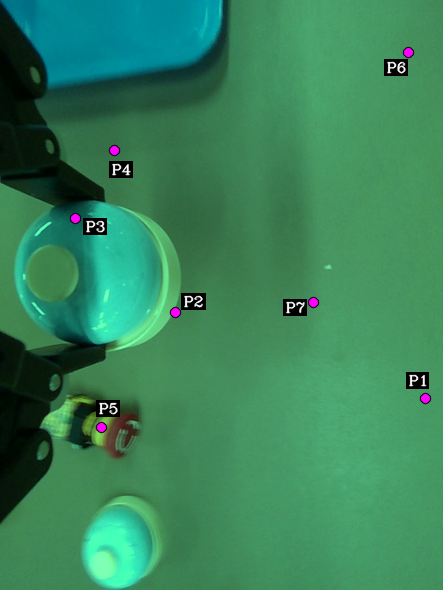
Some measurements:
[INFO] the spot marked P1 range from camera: 25.8cm
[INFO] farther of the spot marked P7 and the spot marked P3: the spot marked P7
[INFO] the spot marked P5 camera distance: 29.4cm
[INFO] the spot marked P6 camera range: 27.8cm
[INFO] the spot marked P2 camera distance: 31.3cm
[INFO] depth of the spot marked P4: 34.1cm
